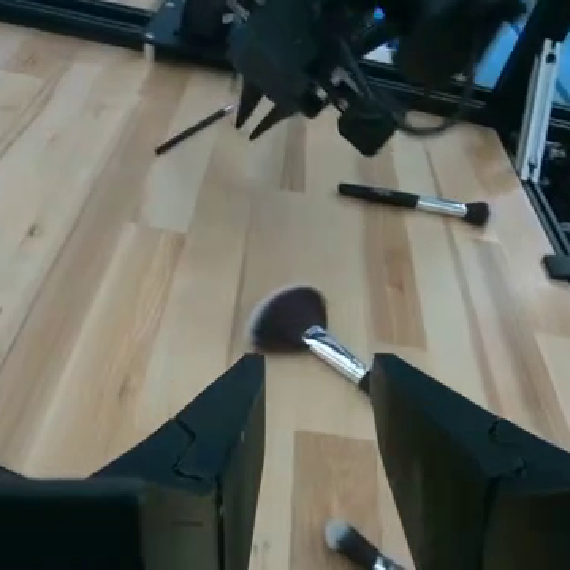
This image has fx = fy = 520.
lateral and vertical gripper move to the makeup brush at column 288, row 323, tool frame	left 3 mm, down 76 mm
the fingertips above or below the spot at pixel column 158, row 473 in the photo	above
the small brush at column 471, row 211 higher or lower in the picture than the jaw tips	higher
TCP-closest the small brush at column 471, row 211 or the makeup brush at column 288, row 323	the makeup brush
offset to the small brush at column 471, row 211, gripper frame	right 164 mm, down 35 mm, forward 360 mm
